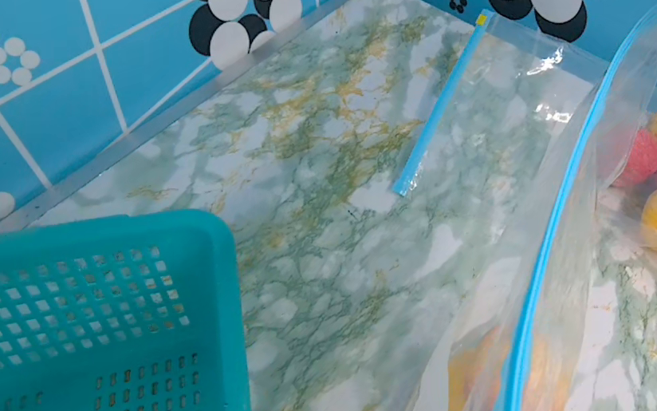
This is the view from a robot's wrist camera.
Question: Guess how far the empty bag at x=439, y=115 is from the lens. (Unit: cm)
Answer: 58.2 centimetres

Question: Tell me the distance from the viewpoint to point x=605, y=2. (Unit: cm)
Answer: 63.5 centimetres

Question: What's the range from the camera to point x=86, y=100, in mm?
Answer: 616 millimetres

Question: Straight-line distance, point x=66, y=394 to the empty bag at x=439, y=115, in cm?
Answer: 39.5 centimetres

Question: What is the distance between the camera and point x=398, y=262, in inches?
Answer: 20.0 inches

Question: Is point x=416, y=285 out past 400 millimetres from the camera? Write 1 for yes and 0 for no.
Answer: 1

